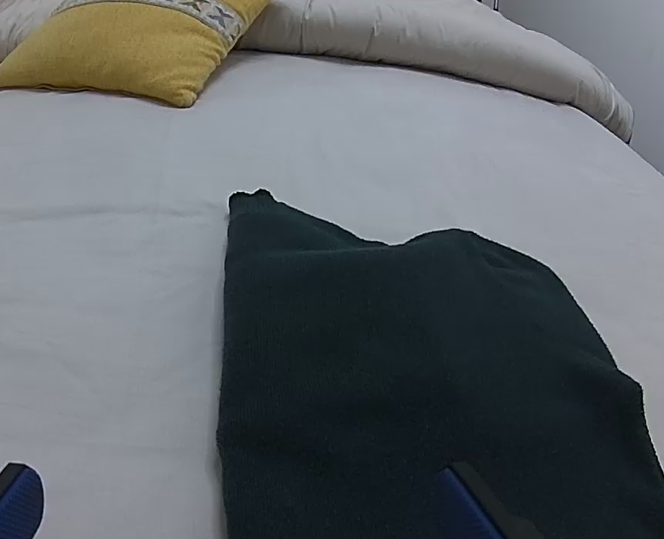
Prompt: Tell me if the spot at pixel <306, 508> is nearer to the camera than 30 centimeters.
Response: Yes

Prompt: Looking at this photo, would you say the spot at pixel <233, 414> is nearer to the camera than the spot at pixel <584, 167>?
Response: Yes

Prompt: depth from camera for the spot at pixel <80, 366>
Response: The depth of the spot at pixel <80, 366> is 24.8 centimeters.

Prompt: How far is the spot at pixel <306, 508> away from the spot at pixel <80, 366>?
Response: The segment joining the spot at pixel <306, 508> and the spot at pixel <80, 366> has a length of 15.8 centimeters.

Prompt: What's the 3D distance the spot at pixel <584, 167> to the spot at pixel <233, 414>?
Response: The straight-line distance between the spot at pixel <584, 167> and the spot at pixel <233, 414> is 71.2 centimeters.

